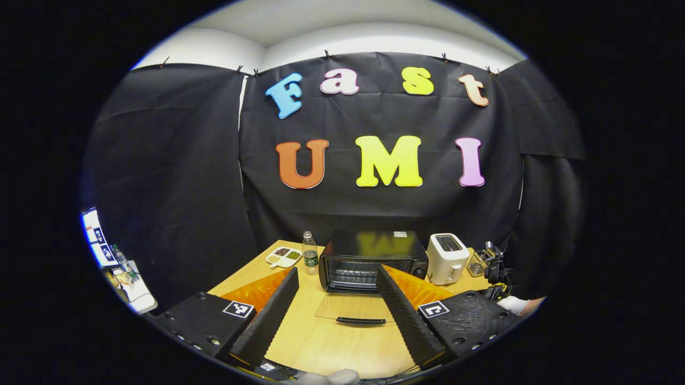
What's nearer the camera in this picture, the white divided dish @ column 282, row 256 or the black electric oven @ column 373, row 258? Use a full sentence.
Depth-wise, of the white divided dish @ column 282, row 256 and the black electric oven @ column 373, row 258, the nearer is the black electric oven.

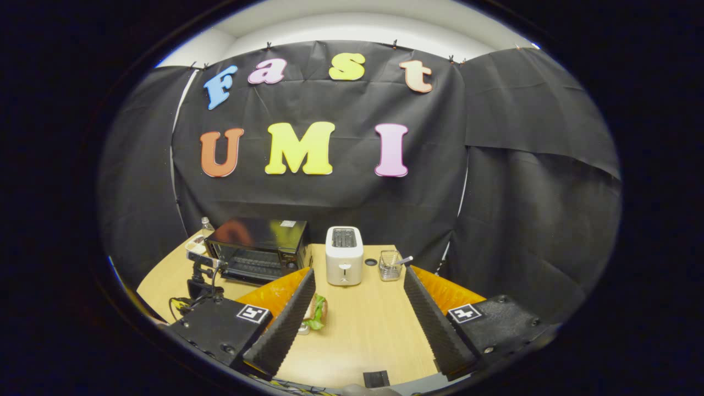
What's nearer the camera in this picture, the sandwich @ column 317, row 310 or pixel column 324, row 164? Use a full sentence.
Depth-wise, of the sandwich @ column 317, row 310 and pixel column 324, row 164, the nearer is the sandwich @ column 317, row 310.

